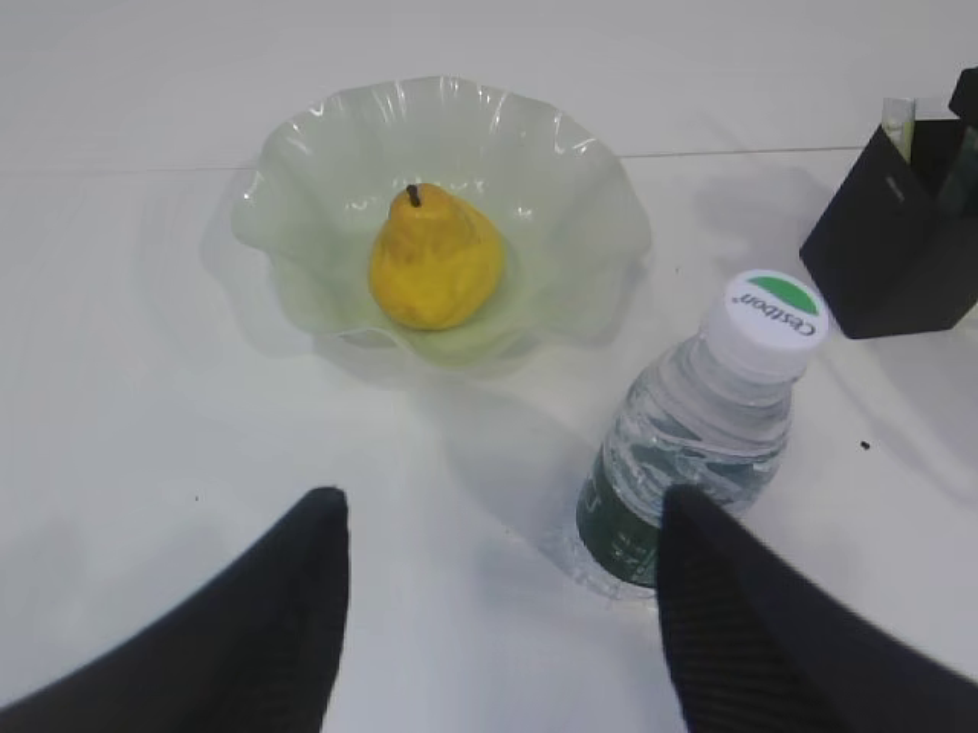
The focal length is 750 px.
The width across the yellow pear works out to 67mm.
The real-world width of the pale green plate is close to 206mm.
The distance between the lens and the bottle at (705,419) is 241mm.
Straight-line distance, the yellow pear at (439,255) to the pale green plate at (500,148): 126mm.
